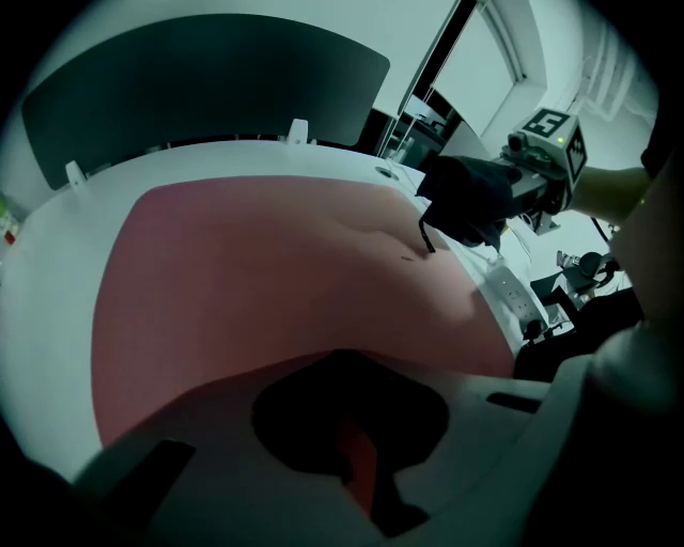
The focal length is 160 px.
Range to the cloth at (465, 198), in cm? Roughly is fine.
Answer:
Estimated at 14 centimeters.
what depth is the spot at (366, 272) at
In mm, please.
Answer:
Looks like 156 millimeters.
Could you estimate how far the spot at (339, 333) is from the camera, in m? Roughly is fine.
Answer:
It's 0.11 meters away.
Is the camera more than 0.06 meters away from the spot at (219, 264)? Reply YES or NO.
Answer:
YES
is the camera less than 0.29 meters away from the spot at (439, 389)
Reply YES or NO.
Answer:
YES
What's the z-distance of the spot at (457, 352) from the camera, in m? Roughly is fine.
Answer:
Around 0.14 meters.
